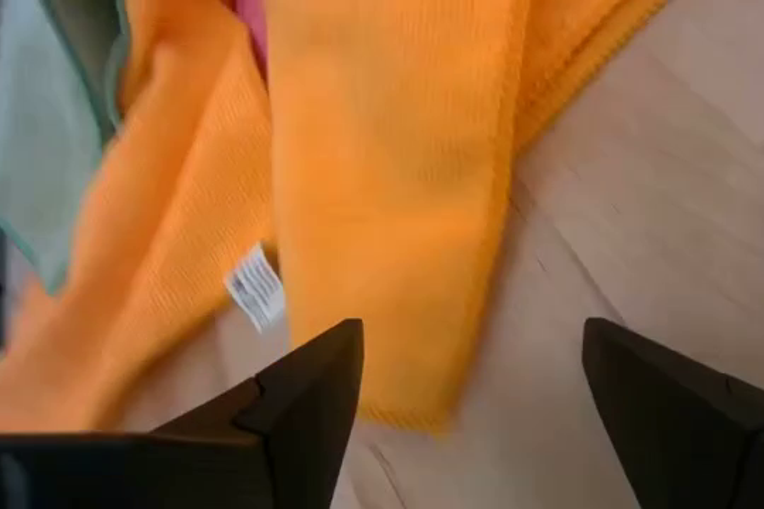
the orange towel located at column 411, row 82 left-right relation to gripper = Left.
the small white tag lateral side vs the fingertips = Left.
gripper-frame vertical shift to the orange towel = Up 2.2 inches.
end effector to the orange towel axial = 1.6 inches.
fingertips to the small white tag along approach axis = 2.6 inches.
